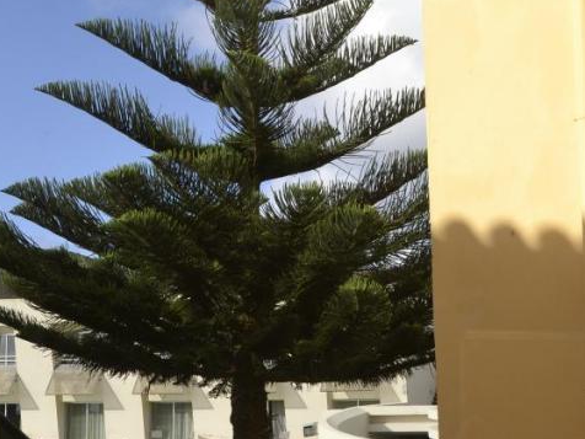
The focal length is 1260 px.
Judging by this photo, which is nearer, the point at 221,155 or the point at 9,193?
the point at 9,193

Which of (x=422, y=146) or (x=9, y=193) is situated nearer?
(x=9, y=193)

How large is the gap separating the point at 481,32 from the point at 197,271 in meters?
5.17

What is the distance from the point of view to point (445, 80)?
9.81 ft

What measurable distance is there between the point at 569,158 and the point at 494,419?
627mm

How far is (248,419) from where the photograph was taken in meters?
6.92

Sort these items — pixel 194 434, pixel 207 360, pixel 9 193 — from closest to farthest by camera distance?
pixel 9 193
pixel 194 434
pixel 207 360

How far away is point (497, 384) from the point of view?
114 inches

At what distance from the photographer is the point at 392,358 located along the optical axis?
8.42 meters

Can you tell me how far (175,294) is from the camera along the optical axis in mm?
8052

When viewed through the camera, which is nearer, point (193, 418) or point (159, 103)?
point (193, 418)

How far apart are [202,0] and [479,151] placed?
470 centimetres

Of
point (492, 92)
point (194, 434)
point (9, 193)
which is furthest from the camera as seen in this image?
point (194, 434)

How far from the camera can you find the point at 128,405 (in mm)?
3300

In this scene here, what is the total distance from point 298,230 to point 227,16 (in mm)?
1422

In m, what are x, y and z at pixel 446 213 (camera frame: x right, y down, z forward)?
(0.36, -0.01, 2.97)

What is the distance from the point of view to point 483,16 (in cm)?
294

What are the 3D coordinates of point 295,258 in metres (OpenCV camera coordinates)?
(0.02, 0.25, 7.99)

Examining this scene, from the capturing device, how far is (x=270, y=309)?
8164 millimetres

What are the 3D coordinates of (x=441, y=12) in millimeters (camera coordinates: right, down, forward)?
(358, -496, 2999)

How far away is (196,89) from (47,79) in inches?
253

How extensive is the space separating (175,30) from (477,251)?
4.86 m

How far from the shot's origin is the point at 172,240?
7726mm
